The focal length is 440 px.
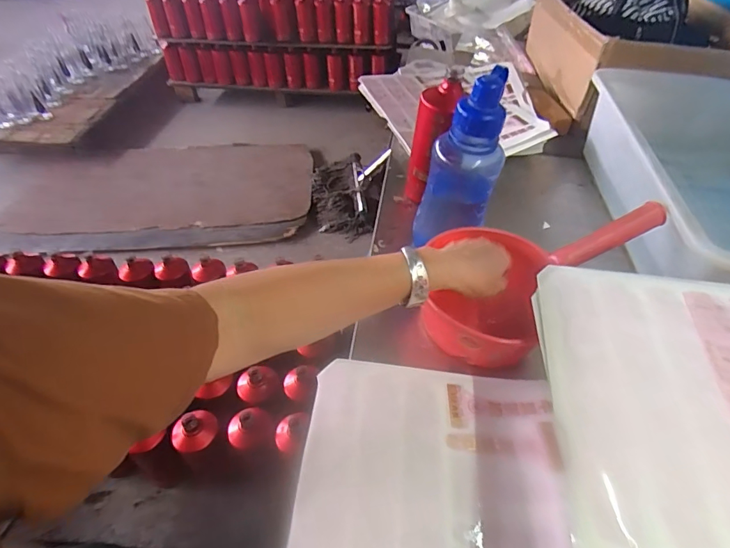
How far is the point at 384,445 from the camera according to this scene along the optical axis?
42.3 cm

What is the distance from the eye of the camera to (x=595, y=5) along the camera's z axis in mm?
1128

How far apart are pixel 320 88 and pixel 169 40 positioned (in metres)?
0.849

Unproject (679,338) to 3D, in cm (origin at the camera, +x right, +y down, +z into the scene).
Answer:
(28.5, 5.8, 39.8)

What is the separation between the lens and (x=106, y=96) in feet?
7.708

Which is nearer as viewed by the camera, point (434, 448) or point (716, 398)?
point (716, 398)

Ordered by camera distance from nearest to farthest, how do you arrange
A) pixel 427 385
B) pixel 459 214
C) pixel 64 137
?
pixel 427 385 < pixel 459 214 < pixel 64 137

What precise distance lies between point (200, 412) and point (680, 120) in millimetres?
1065

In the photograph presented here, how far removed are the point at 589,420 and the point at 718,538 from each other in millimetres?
98

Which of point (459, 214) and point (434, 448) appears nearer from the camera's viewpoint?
point (434, 448)

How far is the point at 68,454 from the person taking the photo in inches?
8.71

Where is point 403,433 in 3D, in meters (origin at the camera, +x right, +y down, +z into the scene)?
(0.038, 0.158, 0.435)

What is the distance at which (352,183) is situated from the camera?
1870 millimetres

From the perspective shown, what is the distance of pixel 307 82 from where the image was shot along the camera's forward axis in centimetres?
234.0

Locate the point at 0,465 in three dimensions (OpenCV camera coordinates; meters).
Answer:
(-0.162, 0.085, 0.194)

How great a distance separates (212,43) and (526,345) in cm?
240.5

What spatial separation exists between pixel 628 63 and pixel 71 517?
139.3 centimetres

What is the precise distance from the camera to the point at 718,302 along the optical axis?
0.434 meters

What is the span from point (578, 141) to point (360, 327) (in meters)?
0.656

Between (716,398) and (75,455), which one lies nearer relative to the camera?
(75,455)

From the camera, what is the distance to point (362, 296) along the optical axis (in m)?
0.389

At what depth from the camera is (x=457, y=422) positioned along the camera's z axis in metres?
0.454

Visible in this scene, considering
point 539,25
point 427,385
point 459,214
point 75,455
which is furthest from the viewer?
point 539,25
